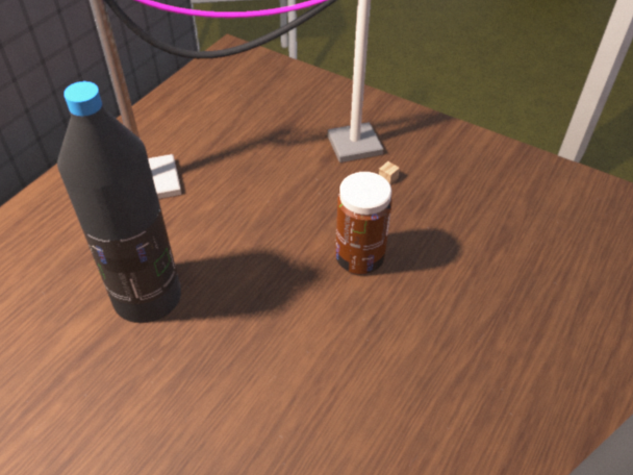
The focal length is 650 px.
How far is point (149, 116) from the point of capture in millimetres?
1080

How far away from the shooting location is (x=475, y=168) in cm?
100.1

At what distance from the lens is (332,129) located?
3.401ft

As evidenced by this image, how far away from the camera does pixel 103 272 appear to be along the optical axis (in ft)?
2.45

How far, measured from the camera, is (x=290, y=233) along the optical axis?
0.91 m

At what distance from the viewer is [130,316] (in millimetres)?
798

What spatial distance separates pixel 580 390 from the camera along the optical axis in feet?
2.46

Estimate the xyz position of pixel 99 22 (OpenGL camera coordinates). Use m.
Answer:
(-0.253, 0.250, -0.771)

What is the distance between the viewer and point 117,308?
801 mm

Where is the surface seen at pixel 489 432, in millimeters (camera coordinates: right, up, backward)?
(192, -216, -713)

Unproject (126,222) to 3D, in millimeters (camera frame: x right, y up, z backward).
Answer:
(-197, 16, -678)

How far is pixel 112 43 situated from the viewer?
79.6 centimetres

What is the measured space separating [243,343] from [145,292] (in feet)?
0.43

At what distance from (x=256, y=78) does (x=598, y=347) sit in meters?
0.71
